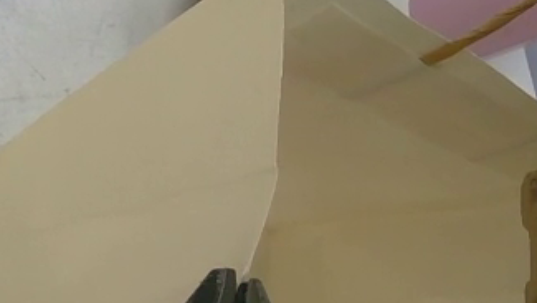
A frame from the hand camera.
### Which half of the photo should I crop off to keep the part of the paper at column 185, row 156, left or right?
right

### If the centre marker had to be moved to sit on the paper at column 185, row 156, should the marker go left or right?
left

